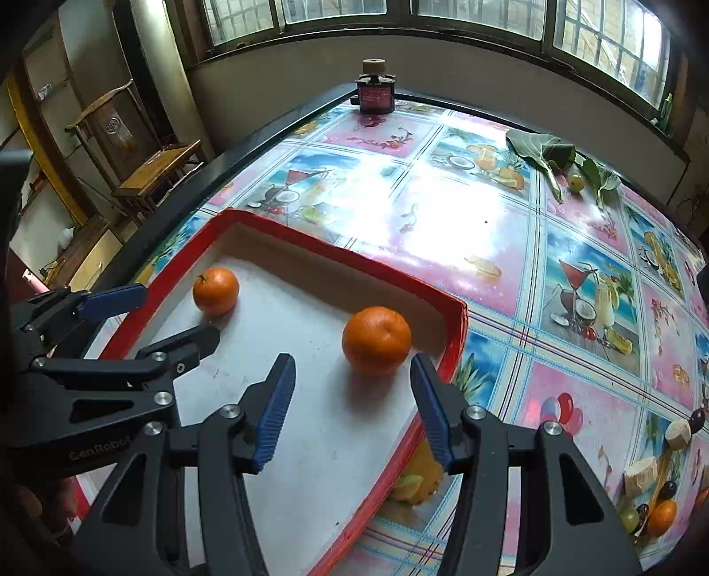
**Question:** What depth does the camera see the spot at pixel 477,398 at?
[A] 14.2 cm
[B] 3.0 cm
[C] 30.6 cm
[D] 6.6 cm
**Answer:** [A]

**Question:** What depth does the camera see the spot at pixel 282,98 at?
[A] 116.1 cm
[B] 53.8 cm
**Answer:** [A]

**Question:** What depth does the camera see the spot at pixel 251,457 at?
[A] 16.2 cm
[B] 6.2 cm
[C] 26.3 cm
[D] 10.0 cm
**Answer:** [B]

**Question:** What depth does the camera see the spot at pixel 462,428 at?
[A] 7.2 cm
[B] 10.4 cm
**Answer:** [A]

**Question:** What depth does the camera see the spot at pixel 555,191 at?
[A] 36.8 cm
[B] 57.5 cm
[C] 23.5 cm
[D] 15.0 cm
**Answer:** [C]

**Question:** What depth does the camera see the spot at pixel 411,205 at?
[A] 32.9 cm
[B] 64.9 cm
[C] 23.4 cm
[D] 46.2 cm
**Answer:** [C]

